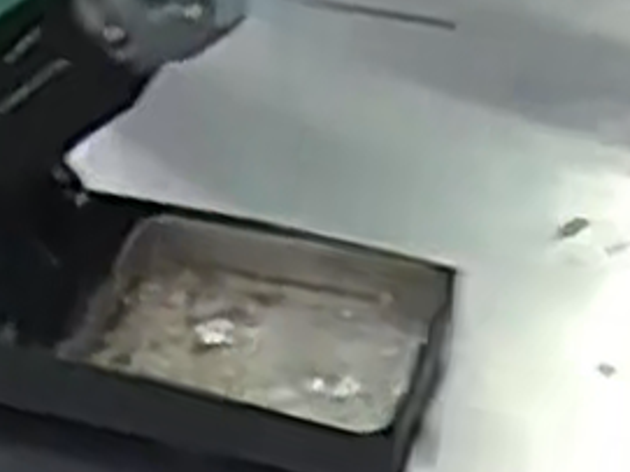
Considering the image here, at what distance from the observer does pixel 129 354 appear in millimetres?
515

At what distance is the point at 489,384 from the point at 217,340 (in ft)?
0.250

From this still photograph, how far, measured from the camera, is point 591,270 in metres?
0.553

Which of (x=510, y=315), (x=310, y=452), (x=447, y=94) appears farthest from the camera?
(x=447, y=94)

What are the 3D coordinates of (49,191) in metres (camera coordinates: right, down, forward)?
(-0.076, -0.013, 0.526)

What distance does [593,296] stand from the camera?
54.2cm

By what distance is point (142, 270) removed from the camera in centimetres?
53.6

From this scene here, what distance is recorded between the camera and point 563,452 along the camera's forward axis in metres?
0.502

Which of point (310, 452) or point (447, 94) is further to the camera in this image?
point (447, 94)

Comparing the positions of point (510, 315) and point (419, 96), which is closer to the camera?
point (510, 315)

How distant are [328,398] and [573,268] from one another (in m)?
0.098

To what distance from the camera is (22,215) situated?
20.45 inches

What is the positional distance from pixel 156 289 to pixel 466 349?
9.1 centimetres

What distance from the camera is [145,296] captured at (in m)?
0.535

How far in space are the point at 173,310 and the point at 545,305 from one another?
0.107 meters

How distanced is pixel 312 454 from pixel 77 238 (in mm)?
105

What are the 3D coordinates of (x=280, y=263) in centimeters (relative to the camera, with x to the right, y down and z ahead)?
(-1.0, 0.8, 53.5)

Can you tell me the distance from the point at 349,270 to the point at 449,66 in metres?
0.191

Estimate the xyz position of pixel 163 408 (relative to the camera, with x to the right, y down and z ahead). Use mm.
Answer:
(-40, 45, 480)

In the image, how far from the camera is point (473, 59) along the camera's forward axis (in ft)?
2.287

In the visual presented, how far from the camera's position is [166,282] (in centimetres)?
53.7

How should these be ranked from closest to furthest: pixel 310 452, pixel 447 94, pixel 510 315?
pixel 310 452 < pixel 510 315 < pixel 447 94
